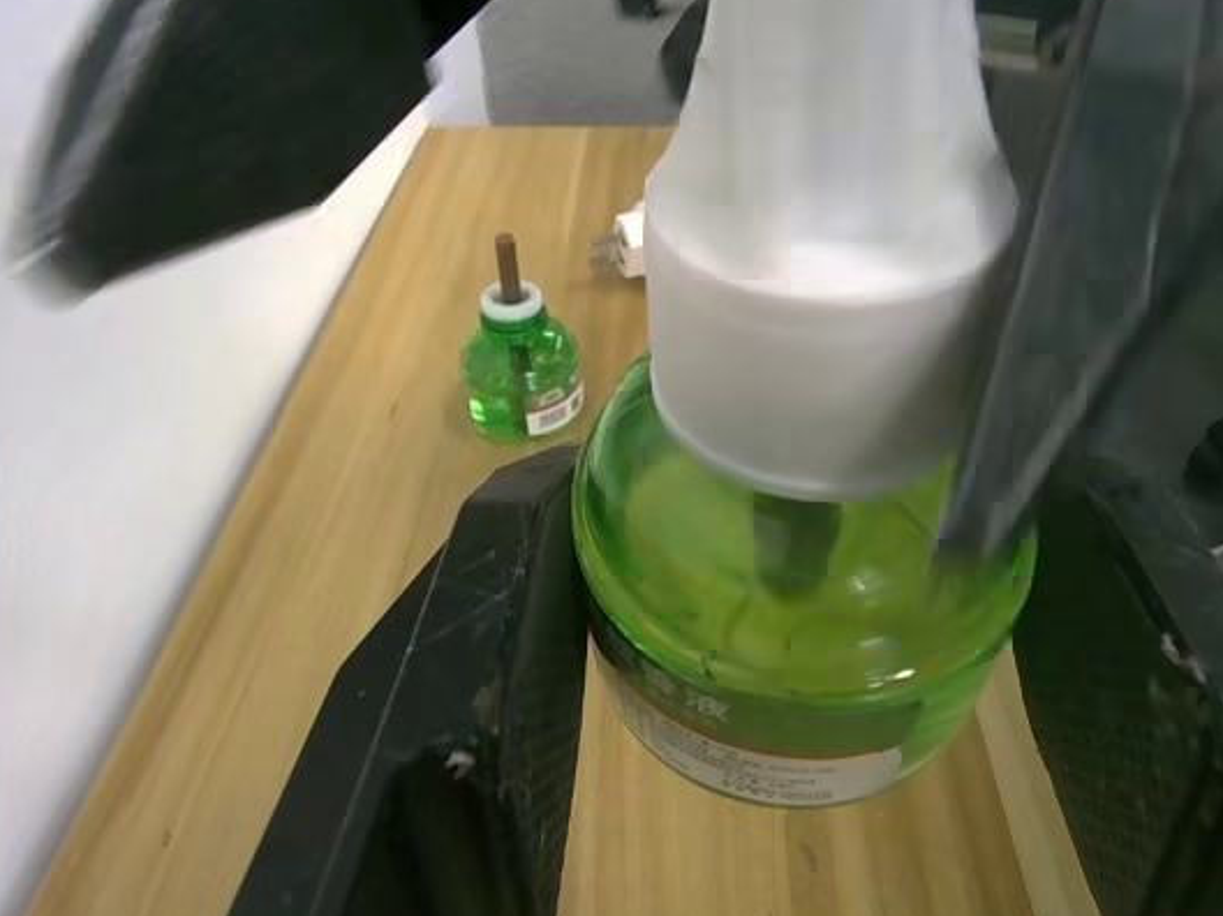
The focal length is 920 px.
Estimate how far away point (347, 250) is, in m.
0.429
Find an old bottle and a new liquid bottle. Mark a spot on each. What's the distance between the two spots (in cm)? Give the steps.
Old bottle: at (523, 362), depth ≈ 32.4 cm
New liquid bottle: at (796, 597), depth ≈ 6.9 cm
Offset across the image ≈ 8.0 cm
Depth offset = 32.4 - 6.9 = 25.5 cm
Distance = √(offset across the image² + depth offset²) = √(8.0² + 25.5²) = 26.7 cm
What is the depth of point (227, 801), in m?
0.244
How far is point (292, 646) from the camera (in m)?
0.279
